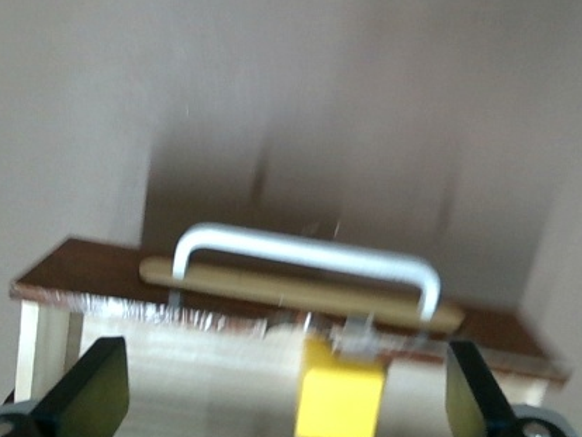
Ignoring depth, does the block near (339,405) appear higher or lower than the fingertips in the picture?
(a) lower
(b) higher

a

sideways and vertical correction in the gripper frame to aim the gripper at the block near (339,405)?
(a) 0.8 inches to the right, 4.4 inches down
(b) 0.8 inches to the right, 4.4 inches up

a

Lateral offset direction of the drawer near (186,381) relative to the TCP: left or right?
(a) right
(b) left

b

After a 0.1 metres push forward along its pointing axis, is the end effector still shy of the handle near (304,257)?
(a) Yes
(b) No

a

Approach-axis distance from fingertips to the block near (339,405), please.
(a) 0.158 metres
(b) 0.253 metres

a

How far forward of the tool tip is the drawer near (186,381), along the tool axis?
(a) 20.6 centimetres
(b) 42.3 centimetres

a

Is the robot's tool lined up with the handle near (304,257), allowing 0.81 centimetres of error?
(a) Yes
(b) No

b

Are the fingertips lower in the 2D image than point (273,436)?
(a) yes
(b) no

b

